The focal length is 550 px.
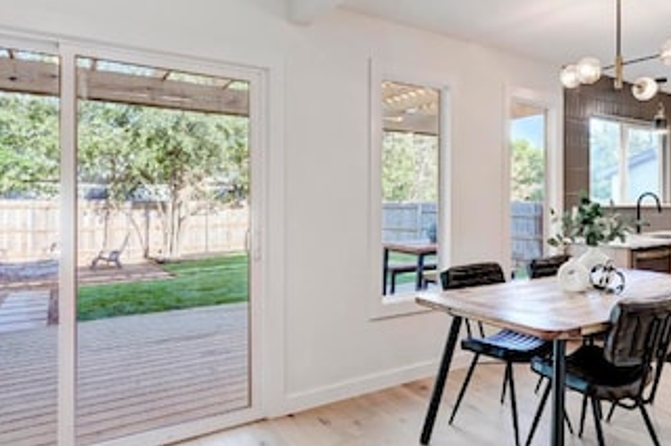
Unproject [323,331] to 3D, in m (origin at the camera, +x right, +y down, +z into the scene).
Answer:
(-0.04, 0.65, 3.39)

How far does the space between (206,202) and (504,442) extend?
6.66 ft

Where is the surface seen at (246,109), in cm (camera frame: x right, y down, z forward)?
(-47, -65, 316)

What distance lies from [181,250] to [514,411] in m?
1.99

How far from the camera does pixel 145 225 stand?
3.05 metres

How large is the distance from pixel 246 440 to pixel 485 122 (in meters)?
2.63

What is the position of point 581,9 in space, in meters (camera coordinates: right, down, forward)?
(1.51, -1.31, 3.09)

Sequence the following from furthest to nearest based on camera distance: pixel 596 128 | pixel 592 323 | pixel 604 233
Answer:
pixel 596 128 → pixel 604 233 → pixel 592 323

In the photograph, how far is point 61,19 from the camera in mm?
2612

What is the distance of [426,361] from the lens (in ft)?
12.4

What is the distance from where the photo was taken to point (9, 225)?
2.76 meters

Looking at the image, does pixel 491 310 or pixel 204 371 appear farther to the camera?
pixel 204 371

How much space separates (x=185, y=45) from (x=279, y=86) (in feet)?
1.75

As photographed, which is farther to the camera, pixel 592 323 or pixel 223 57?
pixel 223 57

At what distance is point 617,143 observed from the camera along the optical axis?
16.4ft

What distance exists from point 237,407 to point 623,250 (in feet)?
10.1

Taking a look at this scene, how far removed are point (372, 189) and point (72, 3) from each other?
183cm

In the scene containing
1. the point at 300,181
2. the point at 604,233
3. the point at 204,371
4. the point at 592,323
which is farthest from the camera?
the point at 204,371

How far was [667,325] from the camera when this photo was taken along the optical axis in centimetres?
218

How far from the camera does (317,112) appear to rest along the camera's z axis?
10.8ft

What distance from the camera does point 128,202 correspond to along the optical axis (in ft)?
9.82

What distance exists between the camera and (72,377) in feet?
9.16

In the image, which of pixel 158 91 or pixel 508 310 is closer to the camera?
pixel 508 310
